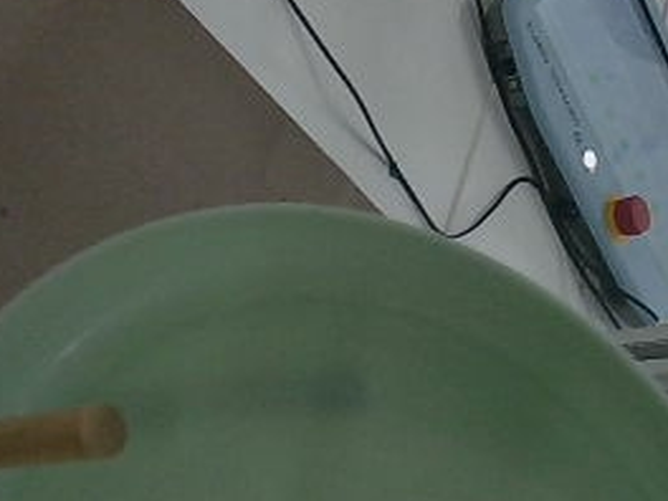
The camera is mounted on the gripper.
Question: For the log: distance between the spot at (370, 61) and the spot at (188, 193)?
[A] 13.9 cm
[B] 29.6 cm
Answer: B

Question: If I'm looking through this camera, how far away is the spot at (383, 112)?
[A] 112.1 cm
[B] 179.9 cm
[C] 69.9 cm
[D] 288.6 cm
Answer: C

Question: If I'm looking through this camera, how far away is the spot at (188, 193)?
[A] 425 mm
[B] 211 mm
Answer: A

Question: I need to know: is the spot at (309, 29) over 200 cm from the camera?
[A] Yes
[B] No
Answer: B

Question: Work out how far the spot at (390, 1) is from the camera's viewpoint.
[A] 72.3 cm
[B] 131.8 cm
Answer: A

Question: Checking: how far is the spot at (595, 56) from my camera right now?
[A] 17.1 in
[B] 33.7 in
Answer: B

